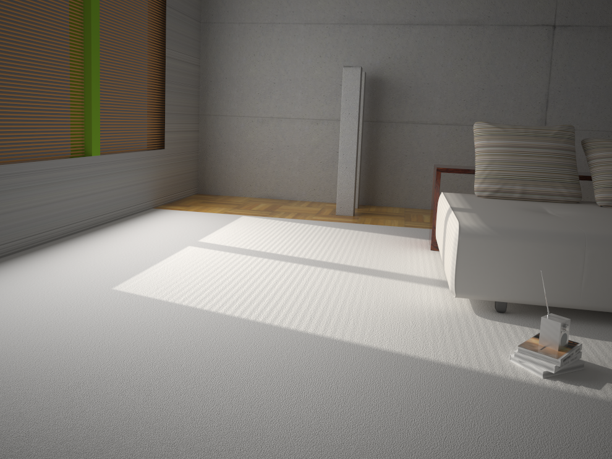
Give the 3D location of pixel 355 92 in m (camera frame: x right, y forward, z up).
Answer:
(0.55, 5.99, 1.53)

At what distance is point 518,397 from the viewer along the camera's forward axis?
2.24 meters

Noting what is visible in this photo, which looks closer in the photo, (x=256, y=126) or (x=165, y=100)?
(x=165, y=100)

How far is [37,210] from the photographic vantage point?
4.24m

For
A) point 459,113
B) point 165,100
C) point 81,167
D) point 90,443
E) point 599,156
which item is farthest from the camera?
point 459,113

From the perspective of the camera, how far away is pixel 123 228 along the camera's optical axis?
5.09 m

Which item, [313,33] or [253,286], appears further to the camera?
[313,33]

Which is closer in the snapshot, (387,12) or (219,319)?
(219,319)

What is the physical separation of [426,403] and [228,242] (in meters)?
2.83

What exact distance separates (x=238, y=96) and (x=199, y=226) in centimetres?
257

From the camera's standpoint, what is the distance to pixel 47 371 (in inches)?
89.6

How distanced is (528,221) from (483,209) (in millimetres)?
449

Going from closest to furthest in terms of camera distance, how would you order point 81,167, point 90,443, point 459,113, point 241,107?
point 90,443 → point 81,167 → point 459,113 → point 241,107

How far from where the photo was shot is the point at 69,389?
2.14m

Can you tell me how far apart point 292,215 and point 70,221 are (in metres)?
2.36

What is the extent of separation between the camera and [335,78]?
6.93m

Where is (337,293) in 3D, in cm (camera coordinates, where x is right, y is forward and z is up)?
(20, 346, -40)

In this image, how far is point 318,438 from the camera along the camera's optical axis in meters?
1.89

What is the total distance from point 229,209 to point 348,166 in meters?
1.48

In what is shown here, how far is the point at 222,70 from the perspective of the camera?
7.17 metres

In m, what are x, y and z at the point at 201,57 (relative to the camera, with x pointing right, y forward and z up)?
(-1.41, 7.19, 2.32)

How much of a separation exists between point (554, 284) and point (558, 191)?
4.46 ft

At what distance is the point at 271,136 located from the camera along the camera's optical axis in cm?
722
